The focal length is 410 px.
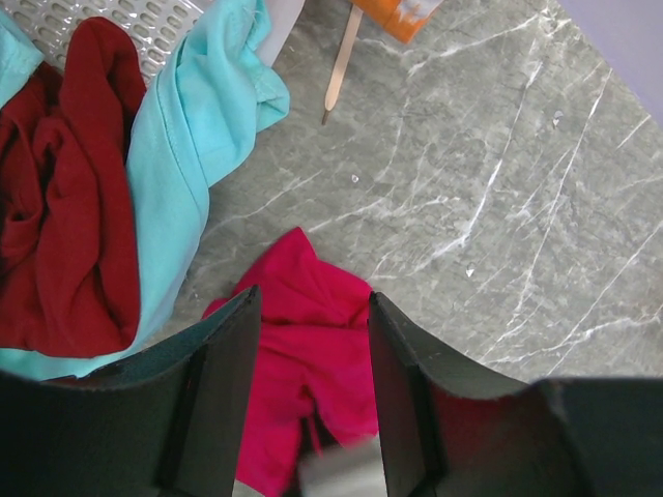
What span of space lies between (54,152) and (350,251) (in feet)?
0.83

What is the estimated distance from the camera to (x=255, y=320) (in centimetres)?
13.8

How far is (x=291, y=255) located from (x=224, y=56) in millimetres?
194

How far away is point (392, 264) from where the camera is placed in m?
0.42

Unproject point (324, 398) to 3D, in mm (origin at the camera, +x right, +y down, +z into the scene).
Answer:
(-5, 132, 362)

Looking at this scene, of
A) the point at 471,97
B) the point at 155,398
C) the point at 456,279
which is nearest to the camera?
the point at 155,398

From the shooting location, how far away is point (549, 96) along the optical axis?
44.2 centimetres

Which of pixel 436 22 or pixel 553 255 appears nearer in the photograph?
pixel 436 22

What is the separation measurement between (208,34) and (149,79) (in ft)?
0.45

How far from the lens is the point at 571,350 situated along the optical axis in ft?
1.78

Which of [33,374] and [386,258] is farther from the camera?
[386,258]

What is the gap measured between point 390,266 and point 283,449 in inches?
7.88

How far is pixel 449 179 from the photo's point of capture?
0.42 meters

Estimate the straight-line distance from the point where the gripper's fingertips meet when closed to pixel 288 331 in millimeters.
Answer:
213

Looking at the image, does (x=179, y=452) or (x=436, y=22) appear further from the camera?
(x=436, y=22)

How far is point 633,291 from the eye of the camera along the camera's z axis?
563 mm

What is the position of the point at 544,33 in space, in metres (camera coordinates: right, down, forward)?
(0.226, -0.229, 0.422)

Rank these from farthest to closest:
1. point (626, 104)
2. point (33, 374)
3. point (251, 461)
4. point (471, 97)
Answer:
point (626, 104) > point (471, 97) > point (251, 461) > point (33, 374)

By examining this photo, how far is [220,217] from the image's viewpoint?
0.35 meters

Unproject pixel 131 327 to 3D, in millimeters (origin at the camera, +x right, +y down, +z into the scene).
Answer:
(-111, 43, 225)

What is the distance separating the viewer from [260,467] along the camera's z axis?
375mm

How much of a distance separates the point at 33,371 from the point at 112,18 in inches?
9.71

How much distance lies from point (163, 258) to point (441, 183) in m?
0.29

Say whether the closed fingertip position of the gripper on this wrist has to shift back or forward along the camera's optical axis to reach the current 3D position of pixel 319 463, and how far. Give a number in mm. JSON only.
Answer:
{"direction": "forward", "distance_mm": 33}

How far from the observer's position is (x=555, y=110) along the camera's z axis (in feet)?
1.47

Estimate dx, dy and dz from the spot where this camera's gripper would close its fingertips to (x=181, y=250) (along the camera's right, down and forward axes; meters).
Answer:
(-0.081, -0.018, 0.087)

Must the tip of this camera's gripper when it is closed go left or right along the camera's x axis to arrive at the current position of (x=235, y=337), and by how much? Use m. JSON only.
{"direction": "left", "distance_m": 0.020}
